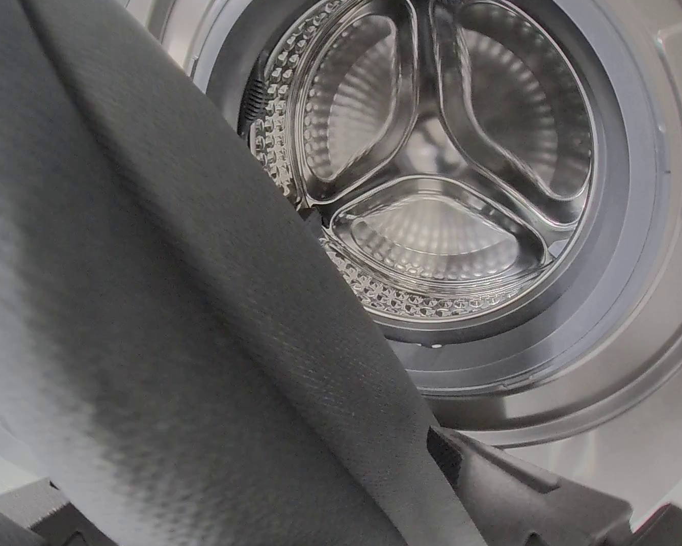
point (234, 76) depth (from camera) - 170 millimetres.
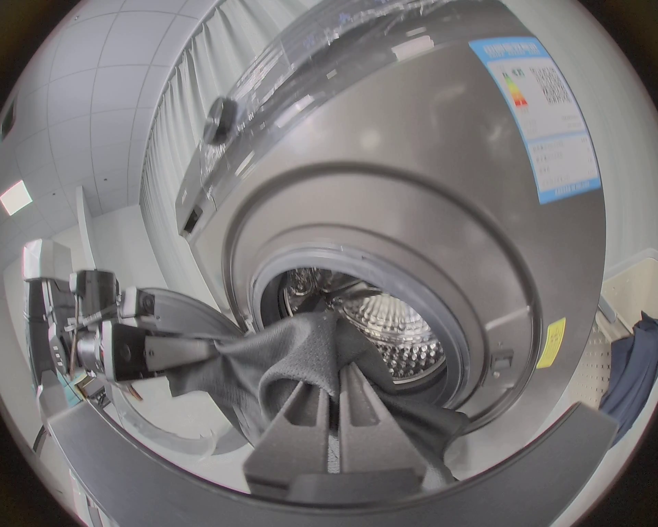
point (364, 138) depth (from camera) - 105 millimetres.
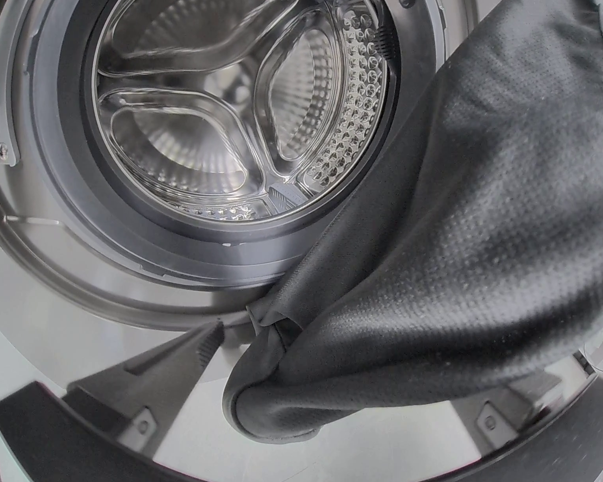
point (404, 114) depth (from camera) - 191 millimetres.
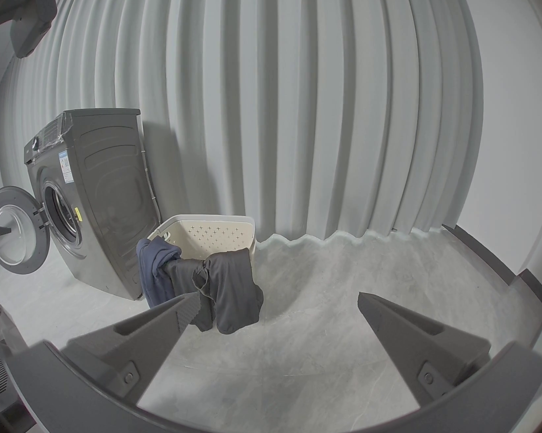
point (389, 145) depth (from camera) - 826 millimetres.
